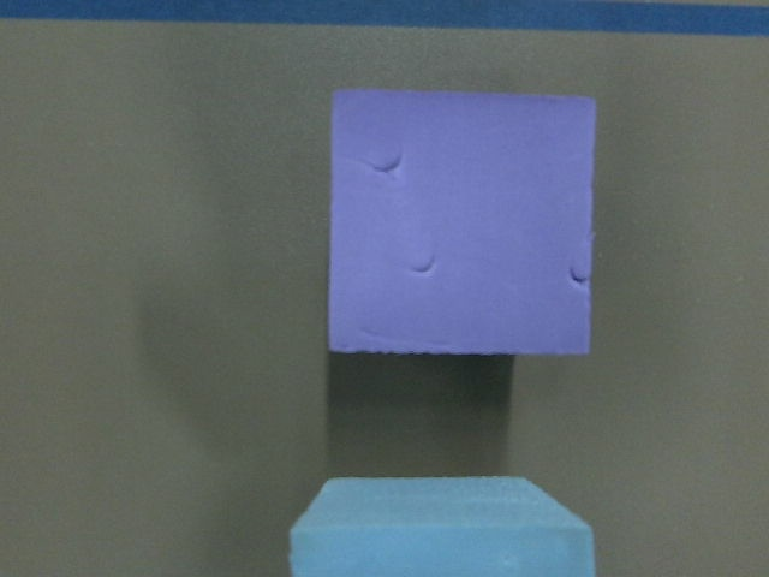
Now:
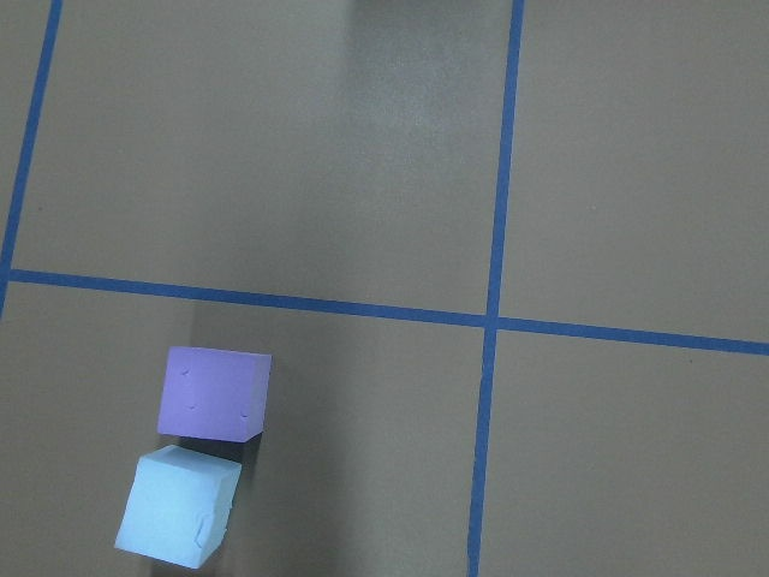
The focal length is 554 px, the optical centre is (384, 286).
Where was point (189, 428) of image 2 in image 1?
[424, 328]
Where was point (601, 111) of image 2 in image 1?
out of view
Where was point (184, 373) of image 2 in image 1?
[387, 167]
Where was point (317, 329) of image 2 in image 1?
[627, 75]
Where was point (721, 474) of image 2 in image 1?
out of view
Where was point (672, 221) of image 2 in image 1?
out of view
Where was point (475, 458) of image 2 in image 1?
out of view
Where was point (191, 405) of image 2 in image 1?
[422, 262]
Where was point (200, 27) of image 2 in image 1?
out of view
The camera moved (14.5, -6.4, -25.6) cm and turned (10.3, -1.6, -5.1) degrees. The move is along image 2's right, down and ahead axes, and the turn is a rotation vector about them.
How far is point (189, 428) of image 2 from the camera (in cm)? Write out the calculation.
In image 1: (424, 328)
Lens distortion: small
With the camera's turn undone = (424, 328) rotated by (-10.3, 1.6, 5.1) degrees = (433, 435)
Parallax in x = 433 - 189 = 244 px
Pixels from centre = 433 - 384 = 49 px
Depth = (focal length · move right - pixels from centre · move ahead) / parallax = (554 · 14.5 - 49 · (-25.6)) / 244 = (8033 - (-1254.4)) / 244 = 9287.4 / 244 = 38.1 cm
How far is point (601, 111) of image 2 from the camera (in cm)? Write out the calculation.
In image 1: out of view, so can't triangulate
Depth by eye ≈ 46.8 cm
